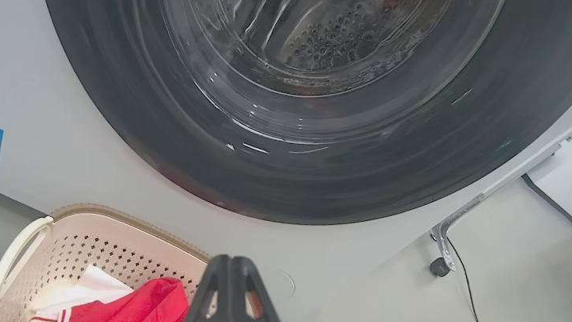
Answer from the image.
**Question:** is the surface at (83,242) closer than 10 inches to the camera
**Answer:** No

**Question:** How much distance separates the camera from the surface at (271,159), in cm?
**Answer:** 41.3 centimetres

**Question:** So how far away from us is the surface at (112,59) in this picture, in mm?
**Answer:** 355 millimetres

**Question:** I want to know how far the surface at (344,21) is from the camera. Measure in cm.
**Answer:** 39.7 centimetres

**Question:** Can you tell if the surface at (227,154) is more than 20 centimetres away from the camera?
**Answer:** Yes

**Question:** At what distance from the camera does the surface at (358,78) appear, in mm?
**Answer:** 423 millimetres

